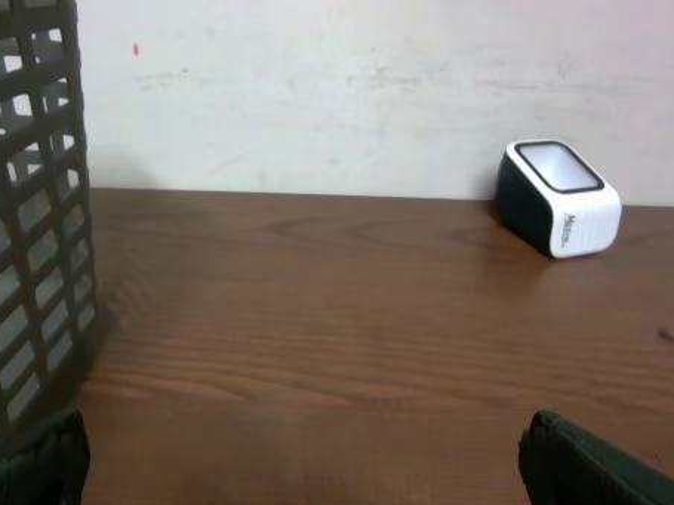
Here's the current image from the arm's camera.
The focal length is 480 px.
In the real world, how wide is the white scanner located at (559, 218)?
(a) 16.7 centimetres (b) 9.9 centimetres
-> b
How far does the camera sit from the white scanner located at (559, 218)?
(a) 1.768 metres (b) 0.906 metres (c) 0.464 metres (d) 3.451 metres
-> c
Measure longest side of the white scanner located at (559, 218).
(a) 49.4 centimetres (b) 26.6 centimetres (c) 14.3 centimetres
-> c
